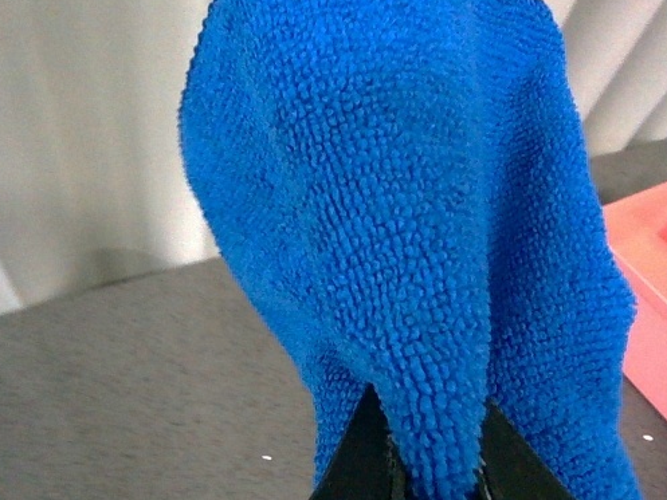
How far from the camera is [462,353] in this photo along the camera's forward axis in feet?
0.235

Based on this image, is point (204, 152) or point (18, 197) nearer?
point (204, 152)

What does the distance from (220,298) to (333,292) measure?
44.3 cm

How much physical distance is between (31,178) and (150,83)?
0.353 ft

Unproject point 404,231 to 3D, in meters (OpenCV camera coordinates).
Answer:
(0.010, -0.003, 0.078)

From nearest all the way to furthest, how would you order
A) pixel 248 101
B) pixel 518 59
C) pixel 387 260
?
pixel 387 260
pixel 248 101
pixel 518 59

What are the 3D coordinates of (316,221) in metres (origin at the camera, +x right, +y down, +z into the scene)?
(-0.003, -0.004, 0.084)

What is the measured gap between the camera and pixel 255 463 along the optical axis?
402 millimetres

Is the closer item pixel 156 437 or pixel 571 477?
pixel 571 477

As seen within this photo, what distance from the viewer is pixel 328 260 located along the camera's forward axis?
0.082 meters

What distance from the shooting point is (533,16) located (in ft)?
0.437

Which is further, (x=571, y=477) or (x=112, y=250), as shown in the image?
(x=112, y=250)

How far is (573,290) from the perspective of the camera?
0.110 m

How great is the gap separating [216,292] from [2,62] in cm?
25.5

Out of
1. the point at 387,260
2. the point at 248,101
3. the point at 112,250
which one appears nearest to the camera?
the point at 387,260

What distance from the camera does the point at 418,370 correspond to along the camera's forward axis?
7.0 centimetres

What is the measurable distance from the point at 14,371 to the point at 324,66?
432mm

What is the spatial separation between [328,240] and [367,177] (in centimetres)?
1.1

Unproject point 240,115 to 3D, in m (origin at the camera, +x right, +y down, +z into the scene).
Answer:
(-0.018, -0.026, 0.105)

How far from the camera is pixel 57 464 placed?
379mm

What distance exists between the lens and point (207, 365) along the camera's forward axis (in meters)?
0.455

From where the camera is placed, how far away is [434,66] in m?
0.093
